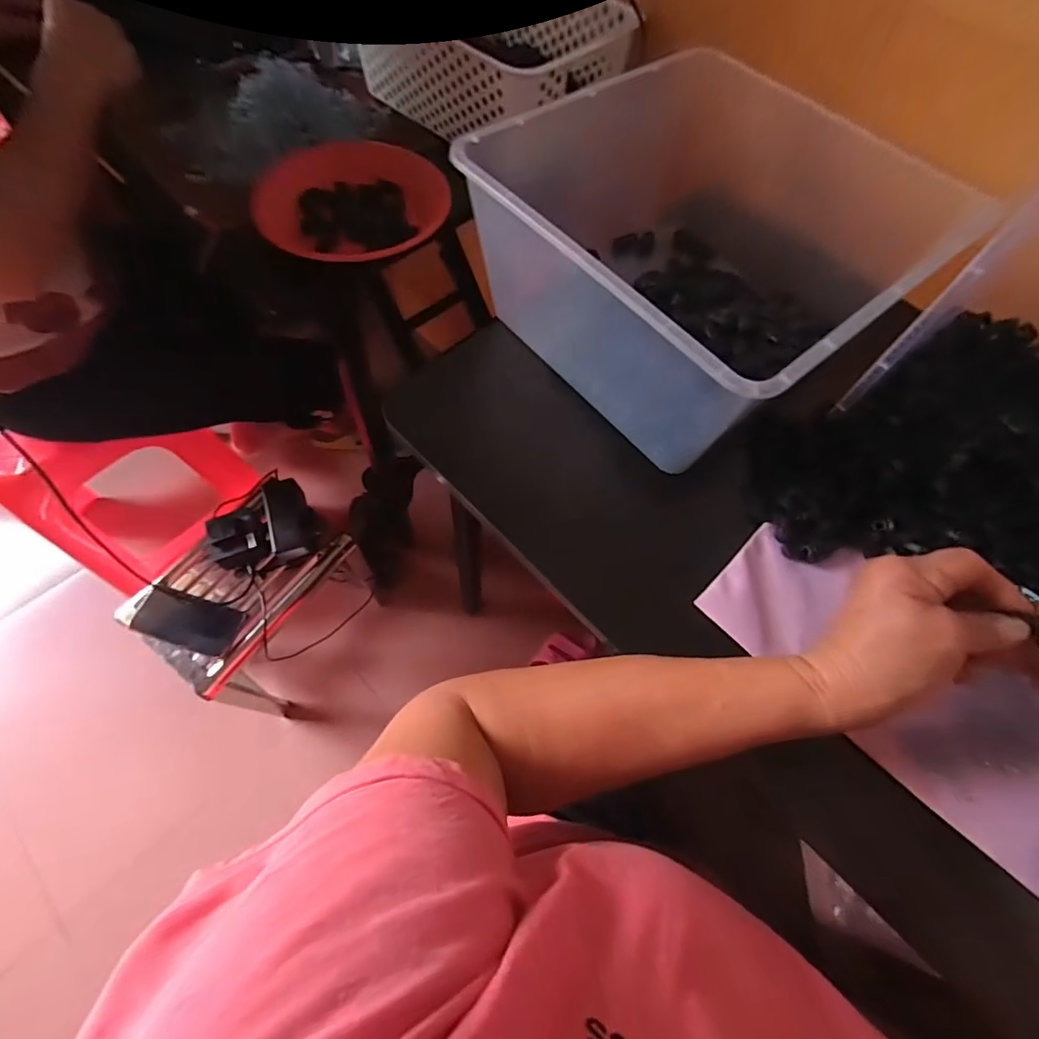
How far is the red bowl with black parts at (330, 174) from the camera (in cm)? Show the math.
Endpoints: (249, 204), (451, 204)
Real size: about 21.7 cm
Size in the image = 451 - 249 = 202 px
Focal length: about 500 px
Distance = focal length * real size / size in the image = 500 * 21.7 / 202 = 53.7 cm
